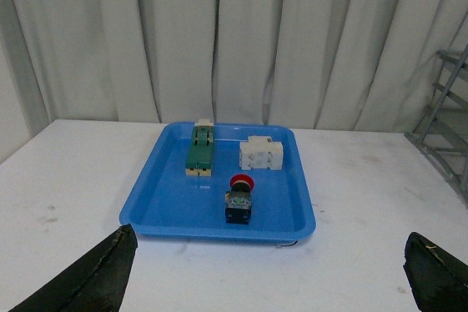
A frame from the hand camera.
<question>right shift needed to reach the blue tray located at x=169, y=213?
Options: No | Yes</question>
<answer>No</answer>
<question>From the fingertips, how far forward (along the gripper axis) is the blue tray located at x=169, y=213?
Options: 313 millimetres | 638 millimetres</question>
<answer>313 millimetres</answer>
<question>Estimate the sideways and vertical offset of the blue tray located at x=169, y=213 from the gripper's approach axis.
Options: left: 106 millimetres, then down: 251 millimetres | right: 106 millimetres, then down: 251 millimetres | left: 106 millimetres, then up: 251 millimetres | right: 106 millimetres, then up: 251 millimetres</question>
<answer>left: 106 millimetres, then down: 251 millimetres</answer>
